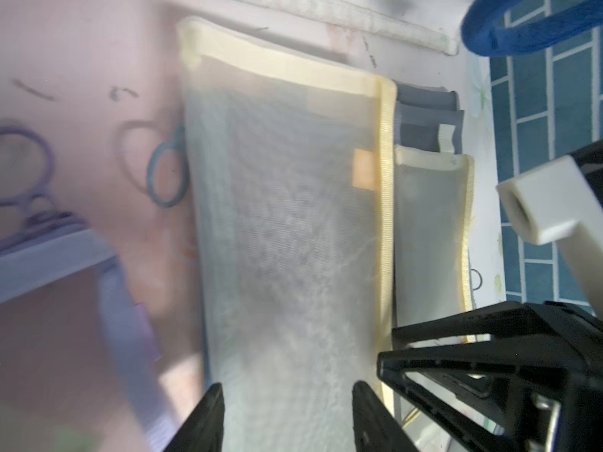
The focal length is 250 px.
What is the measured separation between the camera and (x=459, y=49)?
0.300m

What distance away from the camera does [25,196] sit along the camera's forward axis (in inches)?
3.11

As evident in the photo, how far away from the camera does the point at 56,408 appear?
8.0 cm

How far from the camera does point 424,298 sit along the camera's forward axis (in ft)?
0.656

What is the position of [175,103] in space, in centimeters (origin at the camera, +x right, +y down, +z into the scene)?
(-5.4, -4.9, 10.9)

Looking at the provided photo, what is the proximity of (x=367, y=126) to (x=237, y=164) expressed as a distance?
0.089 meters

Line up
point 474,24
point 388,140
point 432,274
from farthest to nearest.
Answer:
1. point 432,274
2. point 388,140
3. point 474,24

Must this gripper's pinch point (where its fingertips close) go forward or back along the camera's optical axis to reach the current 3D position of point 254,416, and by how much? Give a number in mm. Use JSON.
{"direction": "forward", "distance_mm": 30}

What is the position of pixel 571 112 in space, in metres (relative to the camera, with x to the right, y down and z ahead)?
(0.381, -0.149, 0.390)

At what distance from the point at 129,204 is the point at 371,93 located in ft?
0.484

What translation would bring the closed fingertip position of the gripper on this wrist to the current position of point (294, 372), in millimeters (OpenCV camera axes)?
(1, 20, 44)

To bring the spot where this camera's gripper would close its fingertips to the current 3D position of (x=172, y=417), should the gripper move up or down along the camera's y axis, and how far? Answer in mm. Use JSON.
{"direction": "down", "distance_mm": 22}

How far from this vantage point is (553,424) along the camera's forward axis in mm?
97

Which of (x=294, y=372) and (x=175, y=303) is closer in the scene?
(x=175, y=303)

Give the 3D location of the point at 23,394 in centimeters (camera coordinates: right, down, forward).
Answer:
(-9.2, 5.2, 7.5)

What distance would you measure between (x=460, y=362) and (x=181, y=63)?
0.623ft

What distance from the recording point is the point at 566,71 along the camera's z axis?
1.261 feet

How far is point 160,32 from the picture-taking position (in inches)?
4.18

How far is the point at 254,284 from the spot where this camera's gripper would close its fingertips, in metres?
0.046

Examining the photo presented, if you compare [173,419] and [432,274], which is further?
[432,274]

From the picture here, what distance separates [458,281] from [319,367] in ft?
0.523

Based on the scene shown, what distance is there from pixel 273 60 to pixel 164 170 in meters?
0.073

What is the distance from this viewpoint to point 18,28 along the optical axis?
81mm

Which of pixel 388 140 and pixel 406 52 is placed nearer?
pixel 388 140

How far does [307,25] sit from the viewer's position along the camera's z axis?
152mm

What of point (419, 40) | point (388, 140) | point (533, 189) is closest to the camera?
point (533, 189)

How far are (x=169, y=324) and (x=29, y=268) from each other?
49 mm
